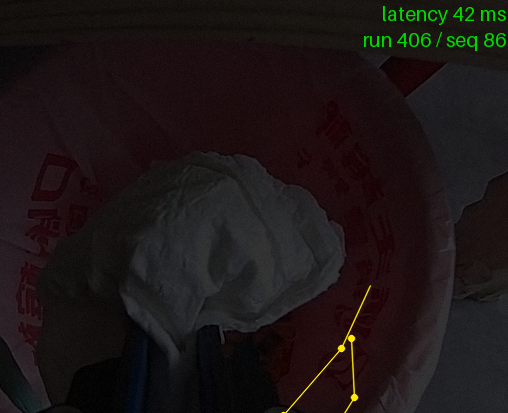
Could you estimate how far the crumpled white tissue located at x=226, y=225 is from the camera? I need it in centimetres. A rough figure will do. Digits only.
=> 11
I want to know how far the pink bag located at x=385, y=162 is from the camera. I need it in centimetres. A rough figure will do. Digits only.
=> 23
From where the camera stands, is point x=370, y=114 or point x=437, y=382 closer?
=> point x=370, y=114
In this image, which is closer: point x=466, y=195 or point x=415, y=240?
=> point x=415, y=240
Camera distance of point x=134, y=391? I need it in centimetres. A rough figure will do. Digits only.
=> 9
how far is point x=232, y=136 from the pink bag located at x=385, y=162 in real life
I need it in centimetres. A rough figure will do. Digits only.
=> 12
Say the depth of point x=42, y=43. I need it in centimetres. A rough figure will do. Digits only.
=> 15
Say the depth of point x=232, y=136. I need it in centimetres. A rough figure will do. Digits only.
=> 32
